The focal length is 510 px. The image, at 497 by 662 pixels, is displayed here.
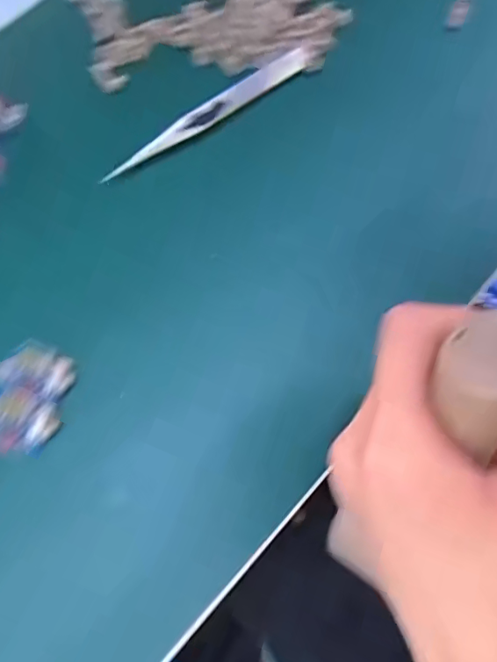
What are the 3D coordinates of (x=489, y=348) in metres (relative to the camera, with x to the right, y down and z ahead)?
(0.069, 0.005, 0.147)

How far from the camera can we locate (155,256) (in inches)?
13.30

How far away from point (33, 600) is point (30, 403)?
0.475 feet

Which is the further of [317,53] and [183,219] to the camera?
[183,219]

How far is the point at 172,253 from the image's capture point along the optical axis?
34.6 centimetres

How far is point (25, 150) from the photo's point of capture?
27.5 centimetres

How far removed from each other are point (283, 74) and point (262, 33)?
2.8 cm

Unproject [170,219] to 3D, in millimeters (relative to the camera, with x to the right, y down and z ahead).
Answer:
(-49, -71, 325)

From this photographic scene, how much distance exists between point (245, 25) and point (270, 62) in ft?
0.091

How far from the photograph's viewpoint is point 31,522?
31.2cm

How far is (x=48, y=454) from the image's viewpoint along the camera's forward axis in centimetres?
32.7

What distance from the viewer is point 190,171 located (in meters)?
0.304

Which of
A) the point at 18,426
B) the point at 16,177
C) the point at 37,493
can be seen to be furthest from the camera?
the point at 37,493

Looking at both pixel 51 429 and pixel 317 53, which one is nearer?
pixel 51 429

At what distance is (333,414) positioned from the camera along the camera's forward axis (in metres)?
0.462

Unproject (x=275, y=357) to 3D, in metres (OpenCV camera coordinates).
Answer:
(0.023, 0.023, 0.441)

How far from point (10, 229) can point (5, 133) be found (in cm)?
5.2

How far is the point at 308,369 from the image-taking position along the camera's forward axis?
450mm

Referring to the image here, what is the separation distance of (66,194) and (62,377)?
106 mm

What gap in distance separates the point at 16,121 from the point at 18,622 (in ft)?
0.905

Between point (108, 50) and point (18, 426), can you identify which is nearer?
point (18, 426)

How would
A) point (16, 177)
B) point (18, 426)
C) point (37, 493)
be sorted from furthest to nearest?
point (37, 493)
point (16, 177)
point (18, 426)

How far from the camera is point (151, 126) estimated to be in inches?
11.36
